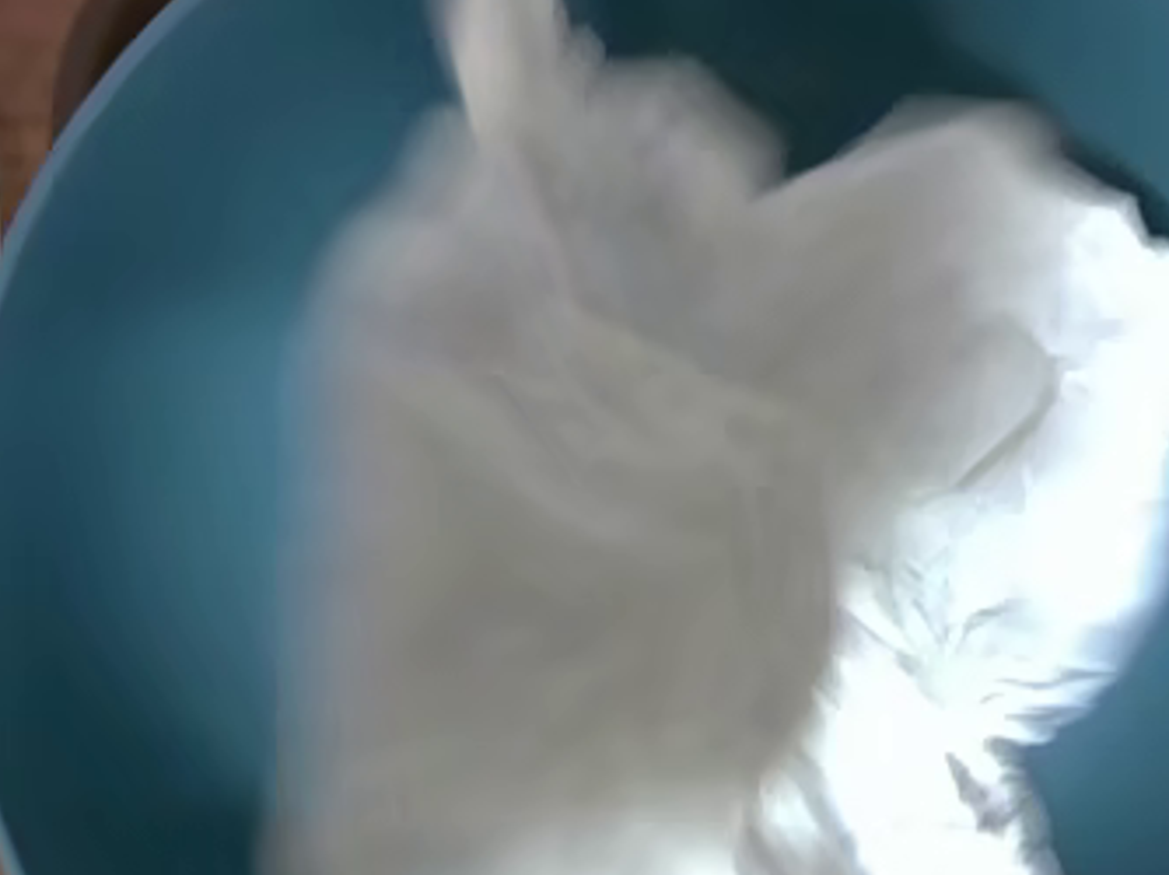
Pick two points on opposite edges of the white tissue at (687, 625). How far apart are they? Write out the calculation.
Physical size ≈ 12.7 cm
Opposite edges: (324, 525), (1056, 727)
Apparent size = √((1056 − 324)² + (727 − 525)²) = 759 px
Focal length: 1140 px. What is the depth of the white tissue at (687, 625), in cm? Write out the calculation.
Distance from the camera = focal length × physical size / apparent size = 1140 × 12.7 / 759 = 19.1 cm
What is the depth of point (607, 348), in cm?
18.4
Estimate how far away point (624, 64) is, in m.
0.18
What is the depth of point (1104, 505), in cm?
18.8
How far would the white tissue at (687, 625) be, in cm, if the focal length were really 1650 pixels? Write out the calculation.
Distance from the camera = focal length × physical size / apparent size = 1650 × 12.7 / 759 = 27.6 cm
